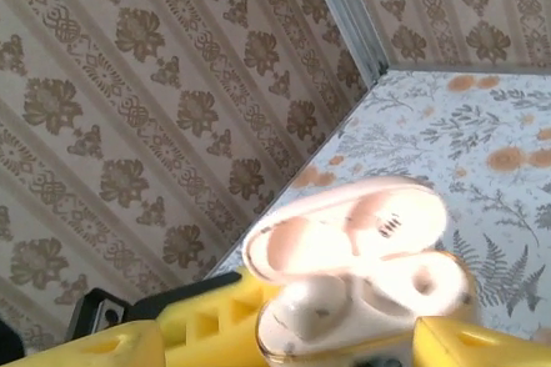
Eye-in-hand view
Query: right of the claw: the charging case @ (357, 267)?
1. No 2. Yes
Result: 2.
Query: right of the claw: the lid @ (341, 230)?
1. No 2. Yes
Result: 2.
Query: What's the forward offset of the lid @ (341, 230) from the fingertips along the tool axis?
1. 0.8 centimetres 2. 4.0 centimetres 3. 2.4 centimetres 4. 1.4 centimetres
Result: 2.
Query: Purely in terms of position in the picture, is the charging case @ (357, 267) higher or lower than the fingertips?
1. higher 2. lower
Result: 1.
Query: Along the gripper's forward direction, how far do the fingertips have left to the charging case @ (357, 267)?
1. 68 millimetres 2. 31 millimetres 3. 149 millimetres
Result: 2.
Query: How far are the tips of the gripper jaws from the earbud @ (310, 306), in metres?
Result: 0.019 metres
